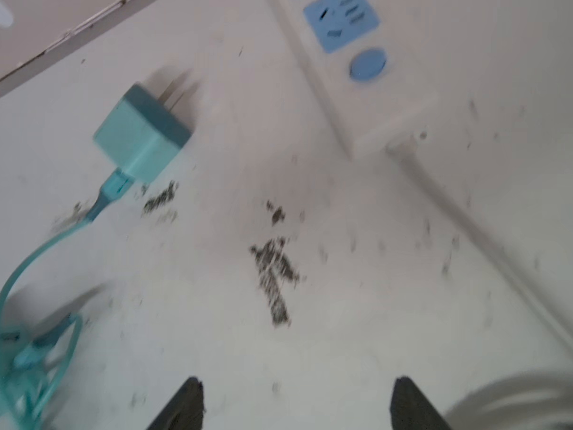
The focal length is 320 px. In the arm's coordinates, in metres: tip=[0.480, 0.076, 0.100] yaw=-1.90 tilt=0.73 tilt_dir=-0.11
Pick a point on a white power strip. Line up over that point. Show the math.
White power strip: at (377, 94)
Spot straight below the gripper: (325, 346)
Gap right in the image ~ 0.035 m
Gap up in the image ~ 0.122 m
Image right, in the arm's axes = (cos(yaw), sin(yaw)) = (cos(-1.90), sin(-1.90)) = (-0.323, -0.946)
Image up, in the arm's axes = (-sin(yaw), cos(yaw)) = (0.946, -0.323)
Move = gap right * image right + gap up * image up = 0.035 * (-0.323, -0.946) + 0.122 * (0.946, -0.323) = (0.104, -0.073) m
New position = tip + move = (0.480, 0.076) + (0.104, -0.073) = (0.584, 0.003) m
Length of the move = sqrt(0.104**2 + (-0.073)**2) = 0.127 m
Lined up to begin with (within 0.02 m)? 0.127 >= 0.02, so no
